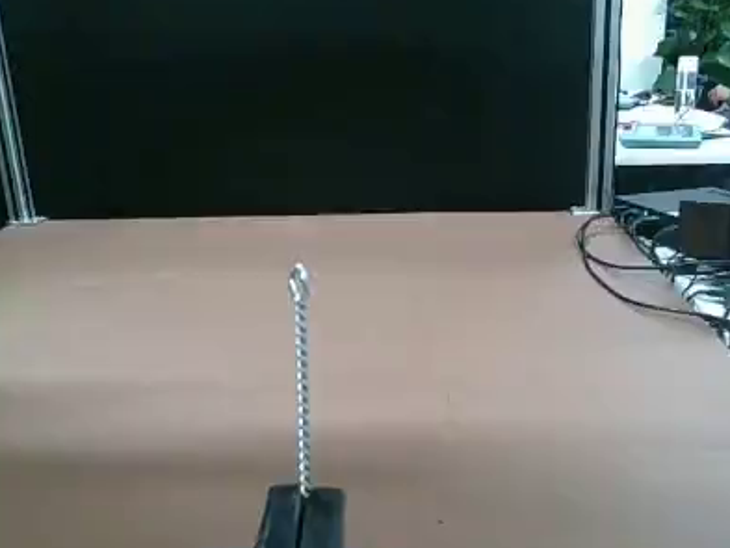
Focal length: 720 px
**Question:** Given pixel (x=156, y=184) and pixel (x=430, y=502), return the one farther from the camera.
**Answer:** pixel (x=156, y=184)

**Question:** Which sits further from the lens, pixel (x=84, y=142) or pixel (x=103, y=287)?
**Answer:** pixel (x=84, y=142)

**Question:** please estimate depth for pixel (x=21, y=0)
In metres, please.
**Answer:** 1.31

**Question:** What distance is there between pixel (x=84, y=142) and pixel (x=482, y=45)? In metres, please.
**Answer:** 0.77

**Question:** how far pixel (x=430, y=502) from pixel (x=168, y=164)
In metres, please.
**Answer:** 1.04

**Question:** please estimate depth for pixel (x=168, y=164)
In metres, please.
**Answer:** 1.38

